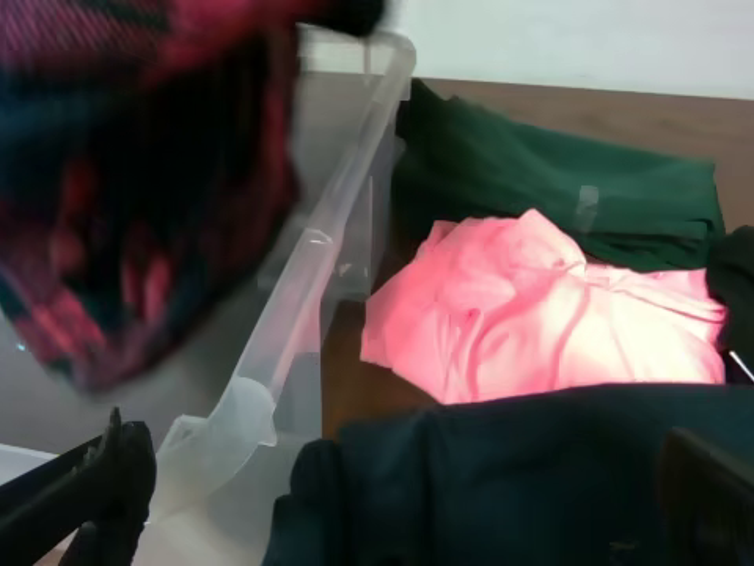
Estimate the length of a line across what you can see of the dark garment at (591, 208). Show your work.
Real size ≈ 21.3 cm
Opposite edges: (403, 155), (712, 243)
Size in the image = √((712 - 403)² + (243 - 155)²) = 321 px
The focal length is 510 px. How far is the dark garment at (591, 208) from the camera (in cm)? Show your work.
Depth = focal length × real size / size in the image = 510 × 21.3 / 321 = 33.8 cm
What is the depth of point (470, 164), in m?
0.366
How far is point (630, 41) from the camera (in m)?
0.527
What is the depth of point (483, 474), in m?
0.182
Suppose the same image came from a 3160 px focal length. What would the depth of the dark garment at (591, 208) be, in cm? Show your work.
Depth = focal length × real size / size in the image = 3160 × 21.3 / 321 = 209.7 cm
